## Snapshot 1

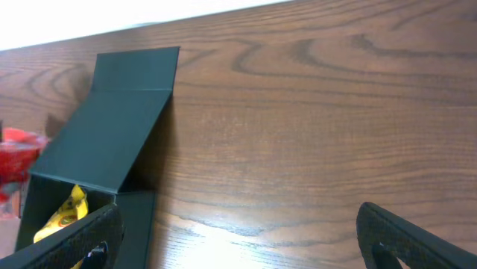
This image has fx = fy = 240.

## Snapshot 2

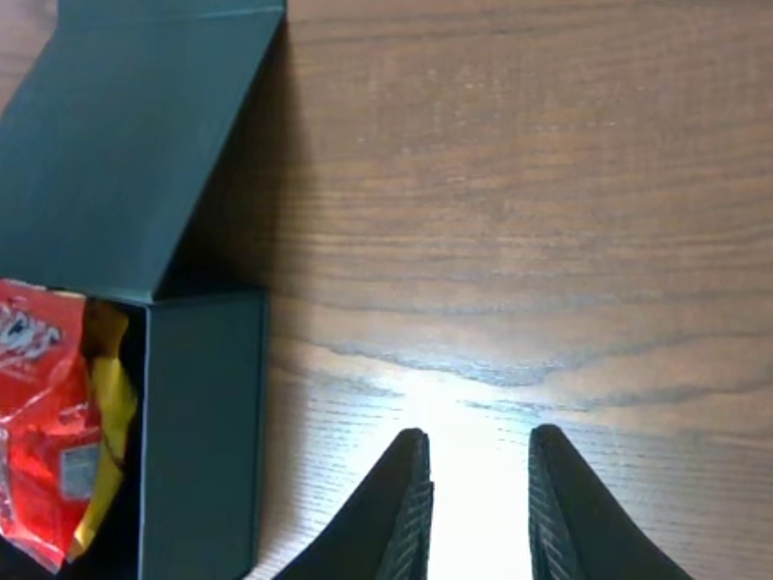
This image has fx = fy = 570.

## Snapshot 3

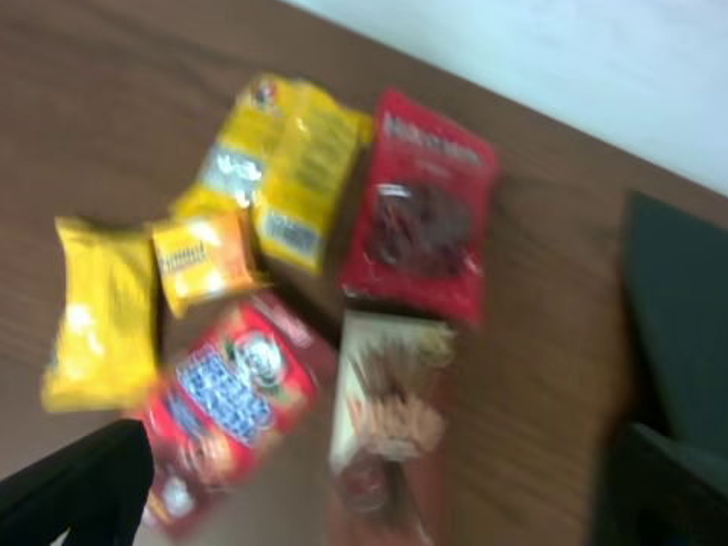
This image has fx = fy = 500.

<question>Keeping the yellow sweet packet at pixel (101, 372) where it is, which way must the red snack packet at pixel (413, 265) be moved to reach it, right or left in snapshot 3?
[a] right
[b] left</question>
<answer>b</answer>
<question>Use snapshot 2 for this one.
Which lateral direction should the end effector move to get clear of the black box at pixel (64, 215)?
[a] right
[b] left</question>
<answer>a</answer>
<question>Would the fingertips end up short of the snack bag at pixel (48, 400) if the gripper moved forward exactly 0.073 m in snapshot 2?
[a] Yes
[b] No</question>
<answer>a</answer>
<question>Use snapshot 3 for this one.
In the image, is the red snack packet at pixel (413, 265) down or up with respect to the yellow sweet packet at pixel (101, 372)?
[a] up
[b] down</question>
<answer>a</answer>
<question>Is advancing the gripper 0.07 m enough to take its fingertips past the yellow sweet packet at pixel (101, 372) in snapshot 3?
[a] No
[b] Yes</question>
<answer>a</answer>
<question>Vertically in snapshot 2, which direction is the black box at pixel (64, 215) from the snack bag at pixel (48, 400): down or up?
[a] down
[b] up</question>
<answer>b</answer>
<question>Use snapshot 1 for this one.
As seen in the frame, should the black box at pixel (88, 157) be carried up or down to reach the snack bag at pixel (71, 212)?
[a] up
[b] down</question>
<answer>b</answer>
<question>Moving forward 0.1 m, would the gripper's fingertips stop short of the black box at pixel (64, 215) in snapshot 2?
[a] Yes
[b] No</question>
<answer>a</answer>
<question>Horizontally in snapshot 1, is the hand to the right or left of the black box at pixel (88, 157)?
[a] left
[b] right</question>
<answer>b</answer>
